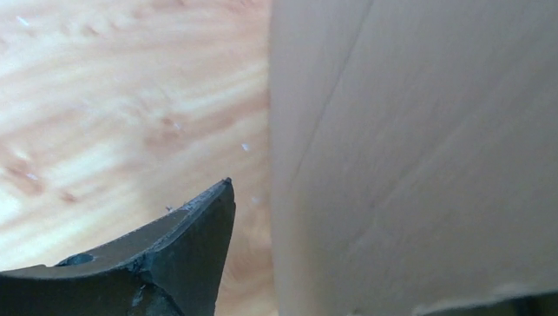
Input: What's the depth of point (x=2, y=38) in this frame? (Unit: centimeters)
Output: By my estimate, point (x=2, y=38) is 28.1cm from the camera.
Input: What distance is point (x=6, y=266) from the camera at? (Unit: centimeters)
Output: The scene depth at point (x=6, y=266) is 23.4cm.
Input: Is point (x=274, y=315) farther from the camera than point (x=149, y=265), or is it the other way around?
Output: Depth comparison of point (x=274, y=315) and point (x=149, y=265): the farther is point (x=274, y=315).
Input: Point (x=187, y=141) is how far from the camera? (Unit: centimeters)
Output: Point (x=187, y=141) appears at a camera distance of 27.6cm.
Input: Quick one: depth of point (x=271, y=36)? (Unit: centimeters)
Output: The range from the camera to point (x=271, y=36) is 31.8cm.
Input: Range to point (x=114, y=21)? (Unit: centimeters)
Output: The distance between the lens and point (x=114, y=21) is 30.0cm.
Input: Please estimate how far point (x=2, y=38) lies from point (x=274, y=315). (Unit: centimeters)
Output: A straight line from point (x=2, y=38) to point (x=274, y=315) would be 26.8cm long.
